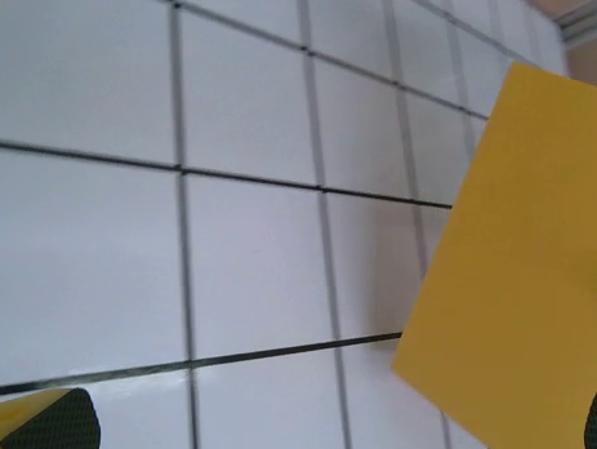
Q1. Determine whether the spot at (384, 279) or the spot at (186, 235) is closer to the camera.
A1. The spot at (186, 235), by the look of it.

Q2. Could you tell me how far apart the spot at (384, 279) and the spot at (225, 383) really are? Give it in millimetres.
A2. Approximately 143 mm.

Q3. From the camera's viewpoint, is the spot at (21, 350) closer in than the spot at (225, 383)? Answer yes or no.
A3. Yes

